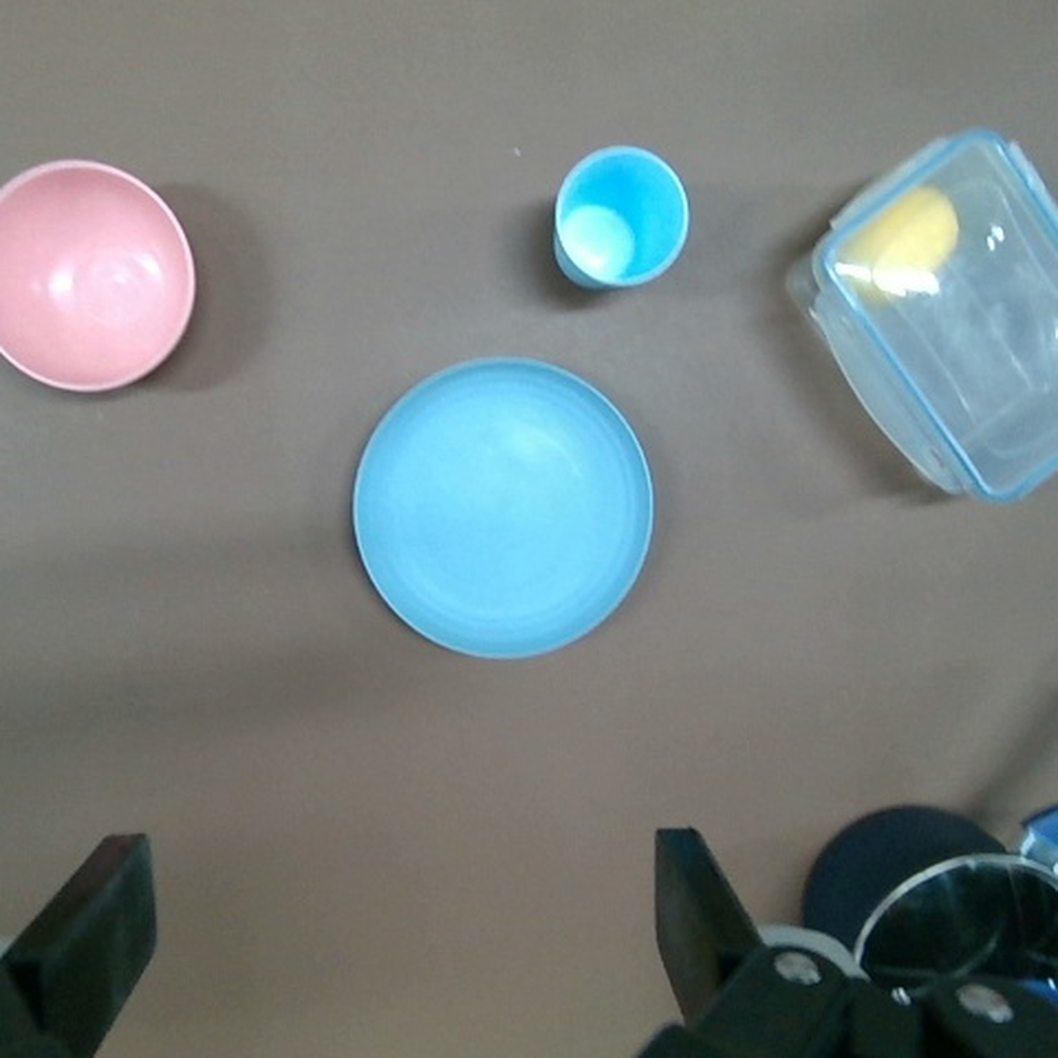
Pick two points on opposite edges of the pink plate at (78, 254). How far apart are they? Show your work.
Physical size ~ 14.0 cm
Edges: (3, 353), (160, 196)
Apparent size = sqrt((160 - 3)**2 + (353 - 196)**2) = 222 px
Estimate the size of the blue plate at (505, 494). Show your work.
Physical size ~ 20.3 cm
Edges: (502, 360), (502, 657)
Apparent size = 657 - 360 = 297 px
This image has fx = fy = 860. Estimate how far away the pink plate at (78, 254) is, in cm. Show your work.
Distance from the camera = focal length * physical size / apparent size = 860 * 14.0 / 222 = 54.2 cm
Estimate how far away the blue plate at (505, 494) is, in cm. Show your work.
Distance from the camera = focal length * physical size / apparent size = 860 * 20.3 / 297 = 58.8 cm
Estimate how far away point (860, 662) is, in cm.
61.0
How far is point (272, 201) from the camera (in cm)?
56.1
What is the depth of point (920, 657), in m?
0.611
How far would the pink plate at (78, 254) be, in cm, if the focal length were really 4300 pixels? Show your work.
Distance from the camera = focal length * physical size / apparent size = 4300 * 14.0 / 222 = 271.2 cm
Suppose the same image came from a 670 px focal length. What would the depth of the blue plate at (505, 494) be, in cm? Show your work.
Distance from the camera = focal length * physical size / apparent size = 670 * 20.3 / 297 = 45.8 cm
